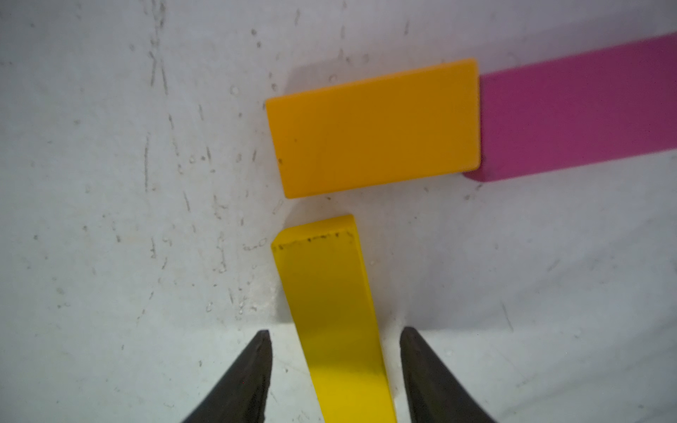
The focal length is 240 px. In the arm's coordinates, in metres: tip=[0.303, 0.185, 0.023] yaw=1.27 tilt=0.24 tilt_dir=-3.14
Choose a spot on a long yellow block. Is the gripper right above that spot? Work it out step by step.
Long yellow block: at (329, 311)
Where the gripper would land: (335, 342)
Offset right in the image ≈ -0.002 m
Offset up in the image ≈ 0.017 m
Image right, in the arm's axes = (cos(yaw), sin(yaw)) = (cos(1.27), sin(1.27)) = (0.296, 0.955)
Image up, in the arm's axes = (-sin(yaw), cos(yaw)) = (-0.955, 0.296)
Move = offset right * image right + offset up * image up = -0.002 * (0.296, 0.955) + 0.017 * (-0.955, 0.296) = (-0.017, 0.003) m
New position = tip + move = (0.303, 0.185) + (-0.017, 0.003) = (0.286, 0.188) m
Distance to move = sqrt((-0.017)^2 + 0.003^2) = 0.017 m
Lined up (within 0.02 m)? 0.017 < 0.02, so yes
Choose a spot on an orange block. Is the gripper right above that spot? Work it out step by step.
Orange block: at (373, 127)
Where the gripper would land: (335, 342)
Offset right in the image ≈ 0.012 m
Offset up in the image ≈ 0.077 m
Image right, in the arm's axes = (cos(yaw), sin(yaw)) = (cos(1.27), sin(1.27)) = (0.296, 0.955)
Image up, in the arm's axes = (-sin(yaw), cos(yaw)) = (-0.955, 0.296)
Move = offset right * image right + offset up * image up = 0.012 * (0.296, 0.955) + 0.077 * (-0.955, 0.296) = (-0.070, 0.034) m
New position = tip + move = (0.303, 0.185) + (-0.070, 0.034) = (0.233, 0.219) m
Distance to move = sqrt((-0.070)^2 + 0.034^2) = 0.078 m
Lined up (within 0.02 m)? 0.078 >= 0.02, so no
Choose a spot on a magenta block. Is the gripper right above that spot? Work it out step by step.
Magenta block: at (579, 105)
Where the gripper would land: (335, 342)
Offset right in the image ≈ 0.068 m
Offset up in the image ≈ 0.082 m
Image right, in the arm's axes = (cos(yaw), sin(yaw)) = (cos(1.27), sin(1.27)) = (0.296, 0.955)
Image up, in the arm's axes = (-sin(yaw), cos(yaw)) = (-0.955, 0.296)
Move = offset right * image right + offset up * image up = 0.068 * (0.296, 0.955) + 0.082 * (-0.955, 0.296) = (-0.058, 0.089) m
New position = tip + move = (0.303, 0.185) + (-0.058, 0.089) = (0.245, 0.274) m
Distance to move = sqrt((-0.058)^2 + 0.089^2) = 0.106 m
Lined up (within 0.02 m)? 0.106 >= 0.02, so no
